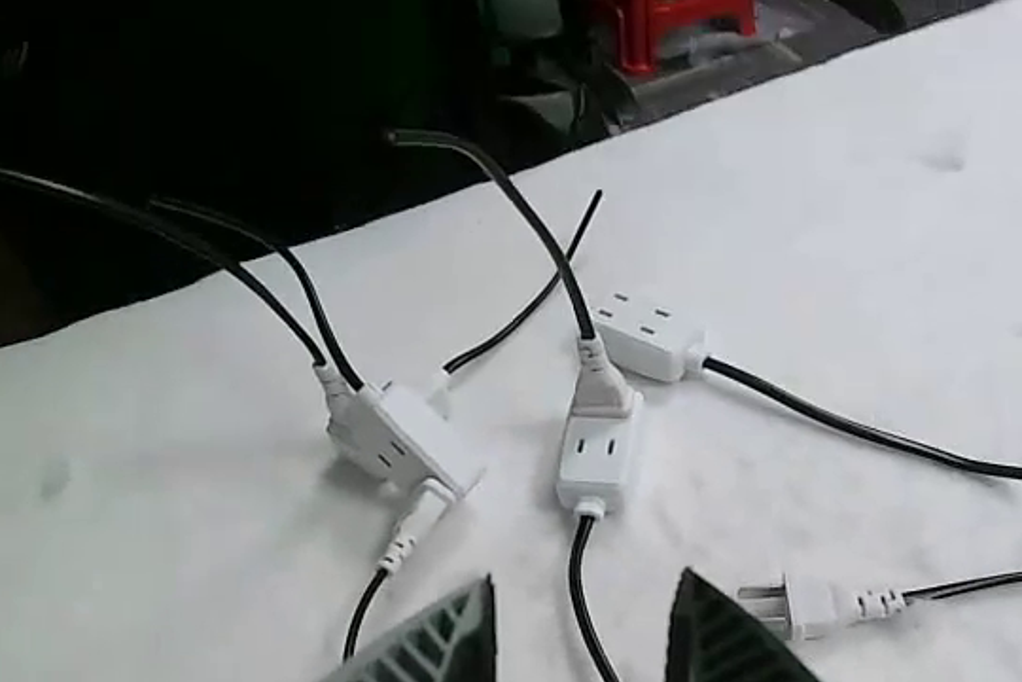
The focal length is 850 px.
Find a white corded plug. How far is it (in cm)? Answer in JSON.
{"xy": [801, 609], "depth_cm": 28.4}
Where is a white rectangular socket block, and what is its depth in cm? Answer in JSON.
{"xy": [653, 343], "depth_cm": 36.2}
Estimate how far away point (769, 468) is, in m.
0.336
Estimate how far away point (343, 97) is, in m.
0.667
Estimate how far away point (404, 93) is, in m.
0.688
